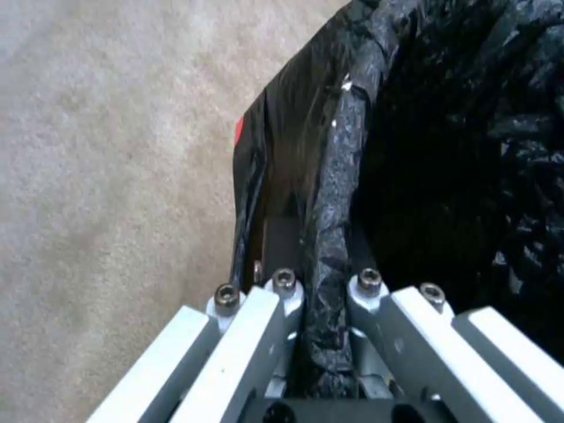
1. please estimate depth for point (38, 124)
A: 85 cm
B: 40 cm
B
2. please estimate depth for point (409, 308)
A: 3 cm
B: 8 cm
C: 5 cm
B
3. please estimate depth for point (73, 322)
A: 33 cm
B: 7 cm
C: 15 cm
A
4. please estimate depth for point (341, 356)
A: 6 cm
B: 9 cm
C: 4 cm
B
